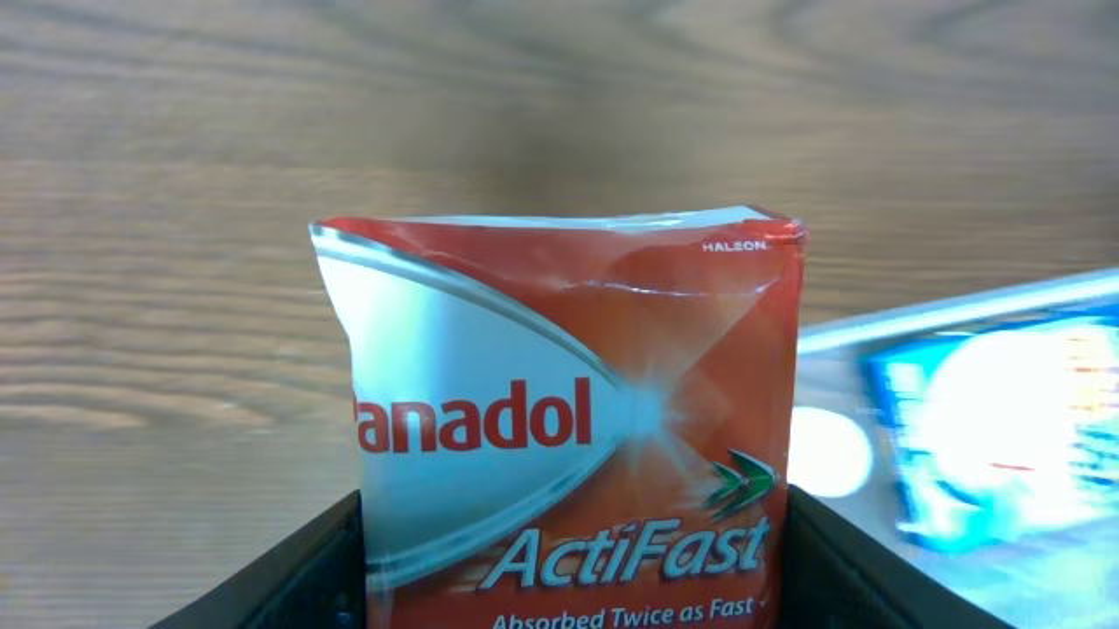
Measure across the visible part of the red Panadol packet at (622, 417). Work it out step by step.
True span ≈ 5.8 cm
Edge pixels: (357, 421), (789, 416)
Span in the image = √((789 − 357)² + (421 − 416)²) = 432 px
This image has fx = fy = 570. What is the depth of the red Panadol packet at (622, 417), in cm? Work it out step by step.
Distance from the camera = focal length × true span / span in the image = 570 × 5.8 / 432 = 7.7 cm
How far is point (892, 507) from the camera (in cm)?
31.4
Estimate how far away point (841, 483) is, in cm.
31.3
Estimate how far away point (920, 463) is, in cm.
29.1
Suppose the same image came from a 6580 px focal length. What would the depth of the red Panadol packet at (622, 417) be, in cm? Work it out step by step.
Distance from the camera = focal length × true span / span in the image = 6580 × 5.8 / 432 = 88.3 cm
